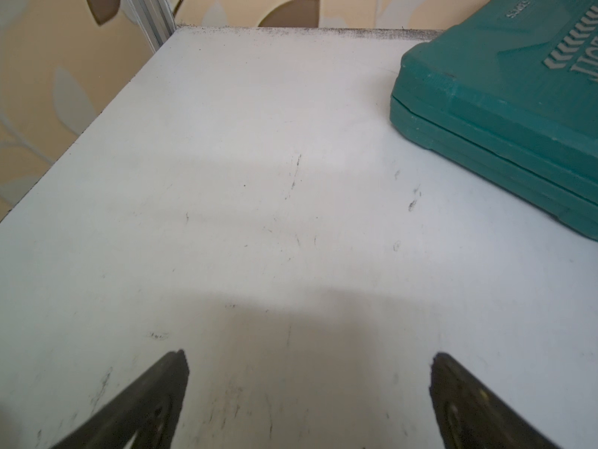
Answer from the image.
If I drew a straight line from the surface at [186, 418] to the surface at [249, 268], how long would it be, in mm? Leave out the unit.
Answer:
77
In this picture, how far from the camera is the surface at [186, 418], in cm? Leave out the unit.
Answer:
12.5
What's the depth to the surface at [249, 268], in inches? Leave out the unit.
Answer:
6.5
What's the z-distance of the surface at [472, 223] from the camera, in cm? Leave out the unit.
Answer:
16.8
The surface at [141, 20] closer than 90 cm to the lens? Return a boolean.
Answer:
true
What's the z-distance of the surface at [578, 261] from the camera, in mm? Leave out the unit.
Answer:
148
